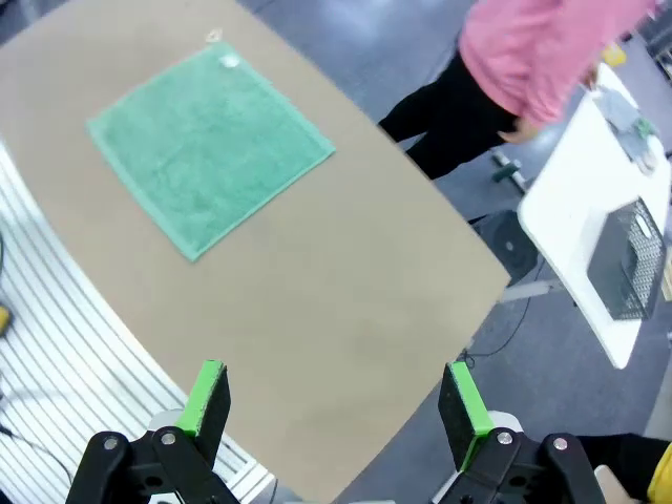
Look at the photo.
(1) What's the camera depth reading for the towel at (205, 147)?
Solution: 0.621 m
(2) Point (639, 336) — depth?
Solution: 2.194 m
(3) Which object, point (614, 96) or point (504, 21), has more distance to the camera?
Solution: point (614, 96)
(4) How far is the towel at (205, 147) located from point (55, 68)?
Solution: 0.414 m
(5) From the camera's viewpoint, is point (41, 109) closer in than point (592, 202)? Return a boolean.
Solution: true
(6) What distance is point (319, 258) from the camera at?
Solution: 0.640 m
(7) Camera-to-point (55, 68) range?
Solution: 0.558 m
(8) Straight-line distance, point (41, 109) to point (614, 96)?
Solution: 1.798 m
